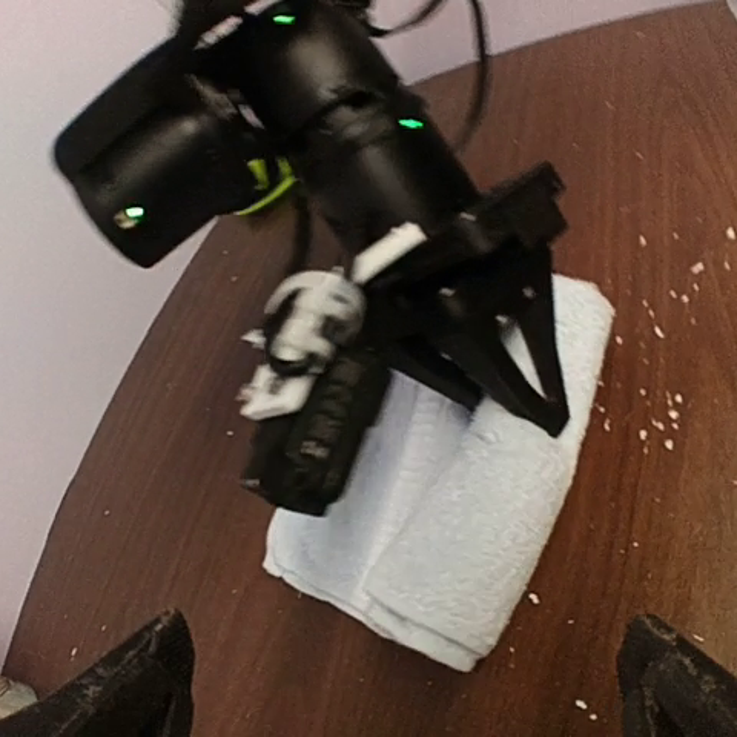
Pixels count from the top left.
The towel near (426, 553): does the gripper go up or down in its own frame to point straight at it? down
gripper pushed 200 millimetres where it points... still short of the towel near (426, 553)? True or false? false
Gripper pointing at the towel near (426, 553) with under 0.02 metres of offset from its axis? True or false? false
